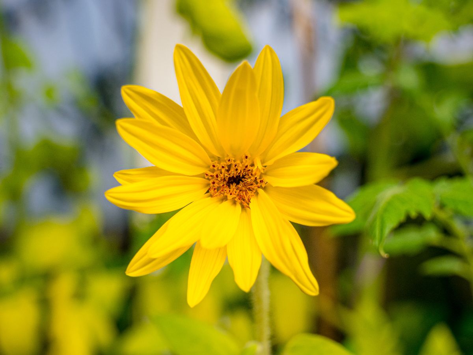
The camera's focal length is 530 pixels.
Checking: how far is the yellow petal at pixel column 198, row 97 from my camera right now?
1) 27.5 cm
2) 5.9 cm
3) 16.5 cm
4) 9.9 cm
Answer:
3
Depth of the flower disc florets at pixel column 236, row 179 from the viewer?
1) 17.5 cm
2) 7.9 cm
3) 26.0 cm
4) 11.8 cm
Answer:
1
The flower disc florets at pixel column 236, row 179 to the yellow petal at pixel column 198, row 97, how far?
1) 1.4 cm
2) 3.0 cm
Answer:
2
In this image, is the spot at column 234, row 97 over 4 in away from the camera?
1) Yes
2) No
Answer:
1
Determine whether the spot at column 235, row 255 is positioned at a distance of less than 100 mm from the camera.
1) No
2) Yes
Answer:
1
